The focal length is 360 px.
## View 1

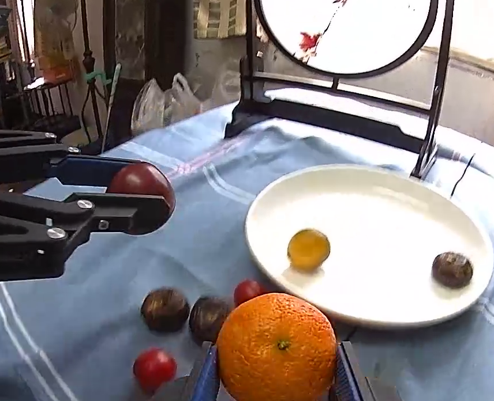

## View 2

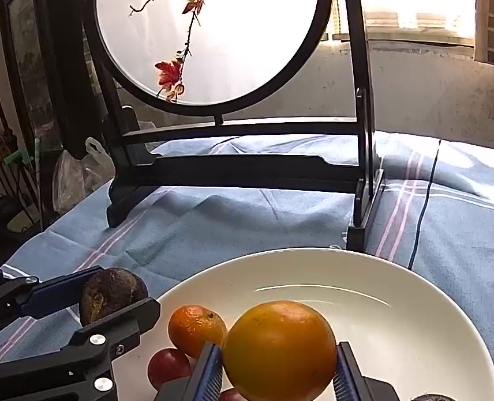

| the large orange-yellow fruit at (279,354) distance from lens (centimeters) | 10 |
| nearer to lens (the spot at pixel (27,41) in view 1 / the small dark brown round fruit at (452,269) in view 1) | small dark brown round fruit at (452,269) in view 1 |
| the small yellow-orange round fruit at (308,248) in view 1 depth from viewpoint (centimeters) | 31 |
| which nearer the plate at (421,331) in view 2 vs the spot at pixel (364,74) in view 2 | plate at (421,331) in view 2 |
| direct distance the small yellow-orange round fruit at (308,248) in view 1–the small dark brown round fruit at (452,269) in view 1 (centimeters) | 14 |
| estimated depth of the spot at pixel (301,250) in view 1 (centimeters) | 31 |
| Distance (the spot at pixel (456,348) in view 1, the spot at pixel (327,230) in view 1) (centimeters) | 19 |
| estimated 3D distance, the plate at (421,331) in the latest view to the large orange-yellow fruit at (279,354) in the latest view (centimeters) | 16 |
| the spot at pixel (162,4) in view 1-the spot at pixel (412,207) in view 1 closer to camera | spot at pixel (412,207) in view 1 |
